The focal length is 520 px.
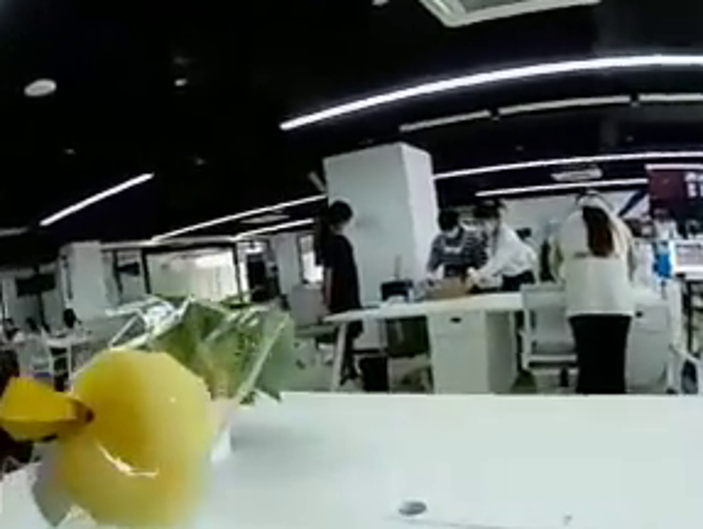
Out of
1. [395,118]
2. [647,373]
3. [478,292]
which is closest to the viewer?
[647,373]

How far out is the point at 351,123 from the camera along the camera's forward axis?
5.304 meters

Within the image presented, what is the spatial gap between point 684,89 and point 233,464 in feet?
16.772

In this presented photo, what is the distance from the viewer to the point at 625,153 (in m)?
5.711

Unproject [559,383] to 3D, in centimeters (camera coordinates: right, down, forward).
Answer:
(142.4, 74.4, 324.2)

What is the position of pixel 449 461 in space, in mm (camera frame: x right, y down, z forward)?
(166, 317, 794)

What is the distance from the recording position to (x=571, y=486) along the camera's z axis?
0.630 metres

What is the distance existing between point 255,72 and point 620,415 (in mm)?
3538

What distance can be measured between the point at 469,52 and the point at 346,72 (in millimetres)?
948

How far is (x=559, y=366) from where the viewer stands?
9.849 ft

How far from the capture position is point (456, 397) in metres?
1.190

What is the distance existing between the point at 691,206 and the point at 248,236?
4642 millimetres

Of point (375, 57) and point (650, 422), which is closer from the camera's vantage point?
point (650, 422)

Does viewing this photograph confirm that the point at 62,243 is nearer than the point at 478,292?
No

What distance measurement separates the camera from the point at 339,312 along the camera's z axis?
415.9 centimetres

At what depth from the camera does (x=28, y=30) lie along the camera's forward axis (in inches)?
96.41

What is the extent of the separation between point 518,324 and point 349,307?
1.362 meters

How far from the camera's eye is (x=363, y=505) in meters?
0.667

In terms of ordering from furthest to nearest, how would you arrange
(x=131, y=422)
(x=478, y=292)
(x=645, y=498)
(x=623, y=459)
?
(x=478, y=292) > (x=623, y=459) > (x=645, y=498) > (x=131, y=422)

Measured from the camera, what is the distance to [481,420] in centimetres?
99.1

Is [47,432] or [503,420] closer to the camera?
[47,432]

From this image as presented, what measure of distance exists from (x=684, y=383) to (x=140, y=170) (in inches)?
203.88

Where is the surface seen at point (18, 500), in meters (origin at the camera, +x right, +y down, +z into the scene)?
(-0.640, 0.421, 0.759)
